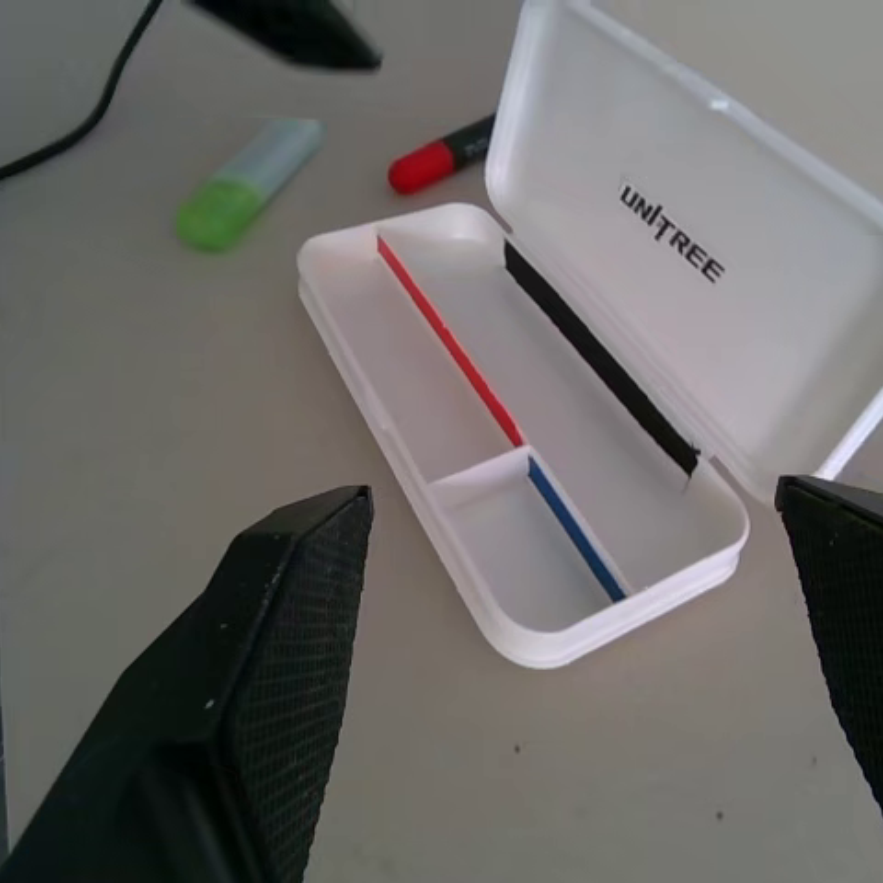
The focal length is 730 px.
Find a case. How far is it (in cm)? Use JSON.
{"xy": [696, 311], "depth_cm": 23.1}
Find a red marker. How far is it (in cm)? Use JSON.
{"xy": [462, 148], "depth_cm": 35.7}
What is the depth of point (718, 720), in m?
0.19
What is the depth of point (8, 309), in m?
0.29
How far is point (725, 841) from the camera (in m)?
0.17
